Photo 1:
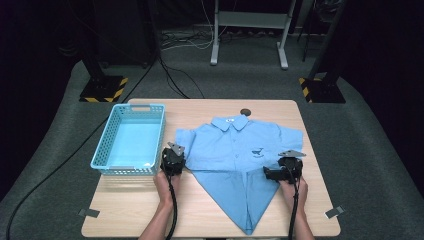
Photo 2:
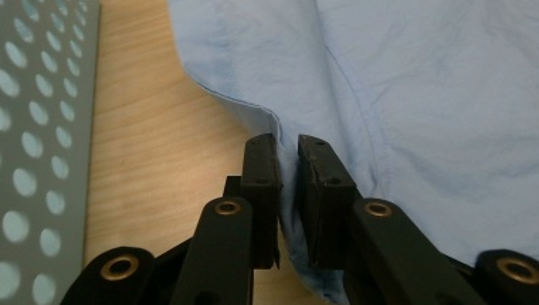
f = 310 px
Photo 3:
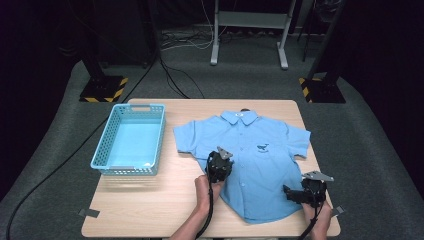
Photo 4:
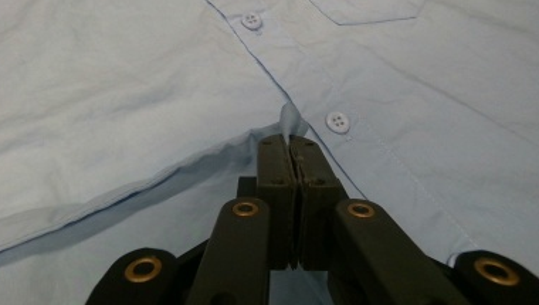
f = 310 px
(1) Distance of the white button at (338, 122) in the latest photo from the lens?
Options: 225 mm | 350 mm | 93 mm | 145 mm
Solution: 145 mm
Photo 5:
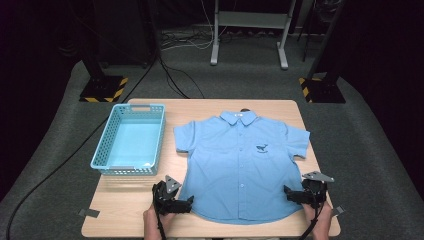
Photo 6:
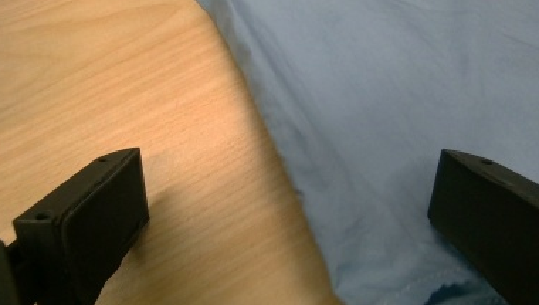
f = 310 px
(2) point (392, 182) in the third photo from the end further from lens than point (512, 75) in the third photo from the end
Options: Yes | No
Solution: No
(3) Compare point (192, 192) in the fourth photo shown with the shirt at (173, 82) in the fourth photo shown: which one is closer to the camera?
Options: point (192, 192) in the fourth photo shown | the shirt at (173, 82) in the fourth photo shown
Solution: point (192, 192) in the fourth photo shown
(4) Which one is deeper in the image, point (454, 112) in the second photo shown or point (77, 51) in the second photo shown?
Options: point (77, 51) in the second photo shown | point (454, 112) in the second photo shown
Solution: point (77, 51) in the second photo shown
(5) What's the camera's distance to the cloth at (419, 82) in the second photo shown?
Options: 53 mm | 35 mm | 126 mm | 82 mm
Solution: 126 mm
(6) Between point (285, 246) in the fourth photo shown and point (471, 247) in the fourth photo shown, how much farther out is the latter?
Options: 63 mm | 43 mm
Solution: 43 mm
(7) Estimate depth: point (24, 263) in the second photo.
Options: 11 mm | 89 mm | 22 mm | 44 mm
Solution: 89 mm
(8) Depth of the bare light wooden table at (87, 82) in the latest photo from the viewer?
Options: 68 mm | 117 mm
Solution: 117 mm
